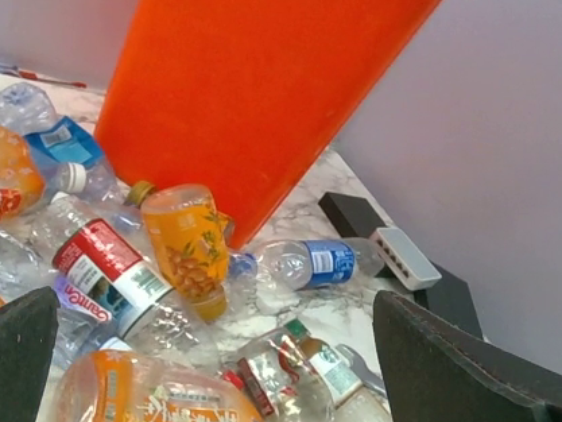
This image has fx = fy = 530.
Prompt: Is the distance from the camera to point x=82, y=109 greater than the distance to point x=245, y=302? Yes or no?
Response: Yes.

Prompt: What's the range from the camera to point x=35, y=170?
Response: Roughly 47 centimeters.

Prompt: Estimate, in the real 3D scene, the distance from point x=274, y=227 to point x=35, y=170.
Response: Roughly 35 centimeters.

Prompt: distance from camera to point x=429, y=27?
Response: Roughly 100 centimeters.

Prompt: need distance point x=245, y=302 to point x=429, y=27
Response: Roughly 68 centimeters.

Prompt: What's the distance from my viewpoint to point x=418, y=72?
Response: Roughly 101 centimeters.

Prompt: Distance of point x=82, y=109 relative to point x=80, y=37?
Response: Roughly 10 centimeters.

Prompt: Compute the depth of point x=80, y=37 in camera coordinates.
Response: Roughly 72 centimeters.

